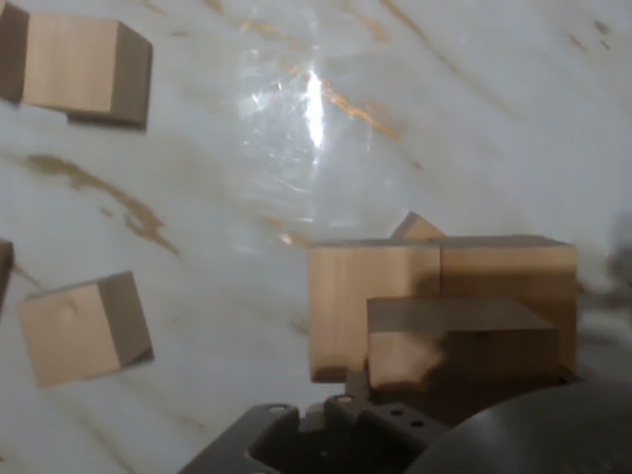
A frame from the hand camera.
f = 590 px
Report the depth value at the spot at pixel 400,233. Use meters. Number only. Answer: 0.336
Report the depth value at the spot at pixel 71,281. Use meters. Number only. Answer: 0.389
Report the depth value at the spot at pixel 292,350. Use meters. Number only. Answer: 0.383
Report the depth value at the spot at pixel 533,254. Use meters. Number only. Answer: 0.251
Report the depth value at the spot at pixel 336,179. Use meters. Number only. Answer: 0.372
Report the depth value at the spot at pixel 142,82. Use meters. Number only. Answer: 0.365
